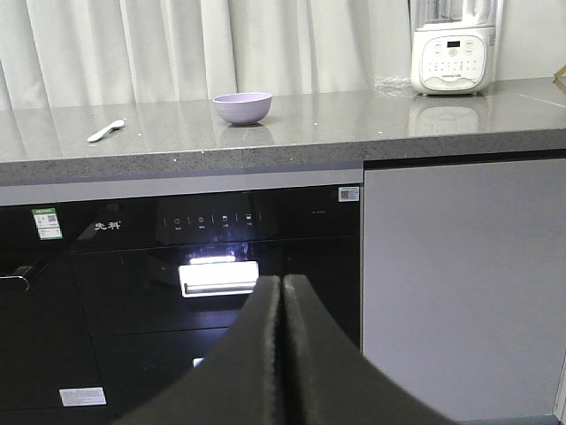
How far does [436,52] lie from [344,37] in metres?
0.32

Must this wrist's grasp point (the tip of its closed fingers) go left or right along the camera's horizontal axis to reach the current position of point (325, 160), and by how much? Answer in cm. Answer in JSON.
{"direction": "right", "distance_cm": 7.6}

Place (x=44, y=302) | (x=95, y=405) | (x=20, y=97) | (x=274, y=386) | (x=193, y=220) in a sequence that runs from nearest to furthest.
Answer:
(x=274, y=386), (x=193, y=220), (x=44, y=302), (x=95, y=405), (x=20, y=97)

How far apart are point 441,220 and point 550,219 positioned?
20.8 cm

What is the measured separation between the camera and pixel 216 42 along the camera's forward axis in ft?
4.38

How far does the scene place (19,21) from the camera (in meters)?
1.32

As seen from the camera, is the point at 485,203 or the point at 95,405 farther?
the point at 95,405

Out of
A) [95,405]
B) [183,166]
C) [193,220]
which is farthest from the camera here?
[95,405]

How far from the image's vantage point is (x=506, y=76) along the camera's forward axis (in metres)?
1.38

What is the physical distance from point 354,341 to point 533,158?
519 mm

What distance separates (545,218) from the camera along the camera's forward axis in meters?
0.87

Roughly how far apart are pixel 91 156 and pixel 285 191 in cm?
35.8

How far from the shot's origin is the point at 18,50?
4.433ft

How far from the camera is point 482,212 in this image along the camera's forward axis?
86.8 cm

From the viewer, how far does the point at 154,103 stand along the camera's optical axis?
138.7 cm

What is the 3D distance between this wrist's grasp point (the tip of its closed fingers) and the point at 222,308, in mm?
867

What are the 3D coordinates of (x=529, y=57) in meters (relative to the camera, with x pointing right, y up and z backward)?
(0.740, 0.431, -1.356)

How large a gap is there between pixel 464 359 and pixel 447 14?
0.88m

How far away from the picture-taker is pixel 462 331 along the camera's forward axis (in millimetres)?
981

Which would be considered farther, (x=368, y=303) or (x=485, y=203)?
(x=368, y=303)

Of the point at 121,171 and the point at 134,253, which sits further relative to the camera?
the point at 134,253

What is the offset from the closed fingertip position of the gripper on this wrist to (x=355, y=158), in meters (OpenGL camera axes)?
(0.131, 0.105, -0.692)

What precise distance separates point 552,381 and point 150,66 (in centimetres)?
136.0

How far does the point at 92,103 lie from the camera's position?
1422mm

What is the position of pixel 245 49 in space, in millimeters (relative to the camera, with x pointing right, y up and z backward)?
(-116, 461, -1368)

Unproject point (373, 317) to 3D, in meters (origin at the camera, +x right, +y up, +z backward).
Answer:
(0.195, -0.253, -0.967)

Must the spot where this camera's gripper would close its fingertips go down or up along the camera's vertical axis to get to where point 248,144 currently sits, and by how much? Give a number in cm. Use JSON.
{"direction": "up", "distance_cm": 13.2}
